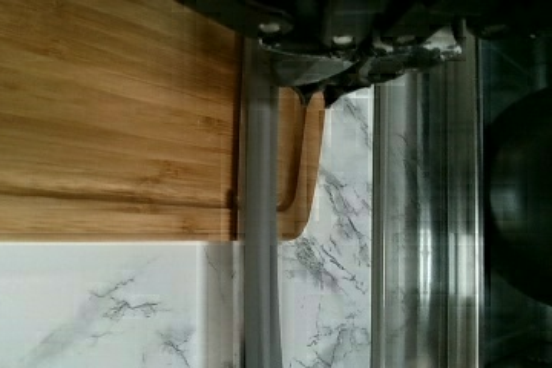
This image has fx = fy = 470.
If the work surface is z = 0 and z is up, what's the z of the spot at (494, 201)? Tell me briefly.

The spot at (494, 201) is 0.058 meters above the work surface.

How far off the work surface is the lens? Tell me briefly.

The camera is 0.179 meters above the work surface.

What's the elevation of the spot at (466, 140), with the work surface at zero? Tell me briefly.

The spot at (466, 140) is 0.044 meters above the work surface.

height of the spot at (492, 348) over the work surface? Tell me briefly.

The spot at (492, 348) is 0.034 meters above the work surface.

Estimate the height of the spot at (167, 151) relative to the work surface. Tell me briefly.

The spot at (167, 151) is 0.019 meters above the work surface.

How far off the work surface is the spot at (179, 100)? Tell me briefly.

The spot at (179, 100) is 0.019 meters above the work surface.

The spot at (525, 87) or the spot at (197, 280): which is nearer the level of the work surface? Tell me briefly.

Of the spot at (525, 87) and the spot at (197, 280), the spot at (197, 280) is lower.

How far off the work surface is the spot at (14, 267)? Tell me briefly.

Measured up from the work surface, the spot at (14, 267) is at 0.000 meters.

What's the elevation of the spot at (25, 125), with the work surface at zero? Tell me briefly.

Measured up from the work surface, the spot at (25, 125) is at 0.018 meters.

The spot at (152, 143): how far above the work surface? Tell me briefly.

The spot at (152, 143) is 0.019 meters above the work surface.

